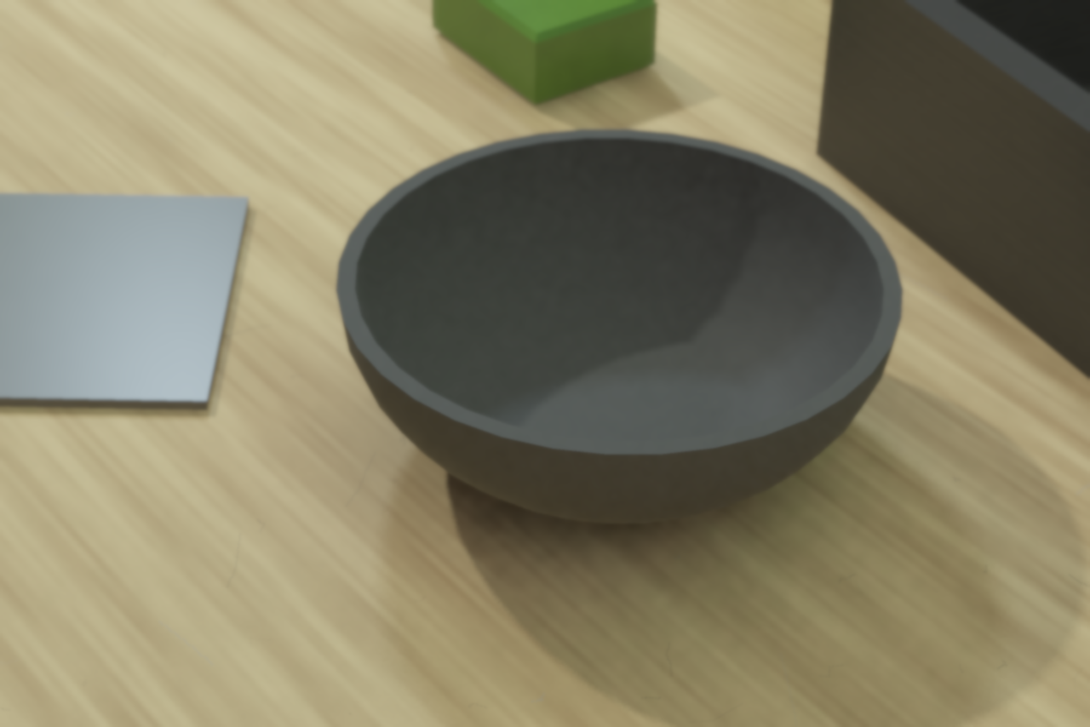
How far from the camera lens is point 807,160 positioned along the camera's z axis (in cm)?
44.4

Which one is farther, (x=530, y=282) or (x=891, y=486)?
(x=530, y=282)

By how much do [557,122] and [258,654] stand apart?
15.7 centimetres

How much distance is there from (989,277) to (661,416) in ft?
0.24

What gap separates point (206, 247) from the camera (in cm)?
41.4

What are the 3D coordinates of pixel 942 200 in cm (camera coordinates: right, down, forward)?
(7.2, -2.9, 41.3)

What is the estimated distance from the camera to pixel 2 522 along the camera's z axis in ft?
1.17

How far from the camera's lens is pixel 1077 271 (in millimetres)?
383

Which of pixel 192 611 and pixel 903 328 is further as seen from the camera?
pixel 903 328

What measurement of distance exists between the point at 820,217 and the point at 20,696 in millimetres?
150

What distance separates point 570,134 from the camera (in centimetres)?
39.2

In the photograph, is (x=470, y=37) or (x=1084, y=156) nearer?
(x=1084, y=156)

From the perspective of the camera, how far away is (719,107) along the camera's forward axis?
46.0cm

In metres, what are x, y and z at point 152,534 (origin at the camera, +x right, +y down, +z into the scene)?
(-0.061, 0.026, 0.354)

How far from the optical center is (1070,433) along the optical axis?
37.7cm

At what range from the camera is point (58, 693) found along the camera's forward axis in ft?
1.07

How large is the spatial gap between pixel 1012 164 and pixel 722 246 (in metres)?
0.05
